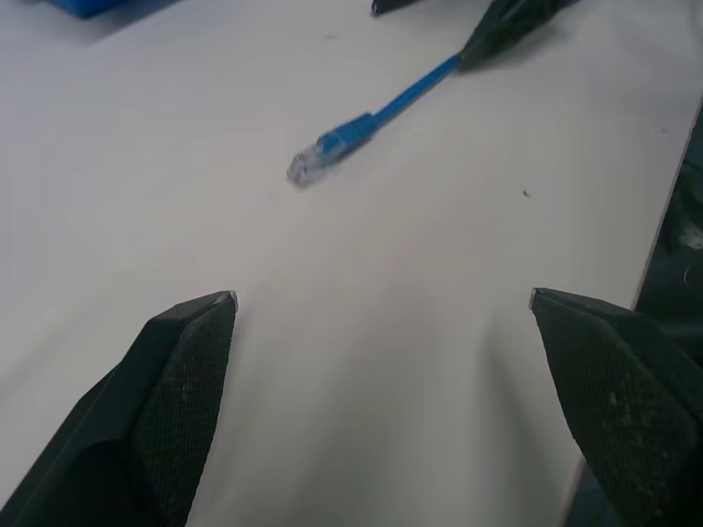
Prompt: Which is the far one, the spot at (x=403, y=281) or the spot at (x=319, y=158)?
Response: spot at (x=319, y=158)

Prompt: How far is the spot at (x=403, y=281) from the spot at (x=97, y=410), in centimeters? No need to be exact.
Response: 9

Prompt: Find the distance between the spot at (x=336, y=309) and the camera. In centimeters, please. No need to be exact.
Response: 13

Prompt: Straight-line distance, the spot at (x=319, y=158) to the spot at (x=606, y=309), in centimeters? No need to be exact.
Response: 11

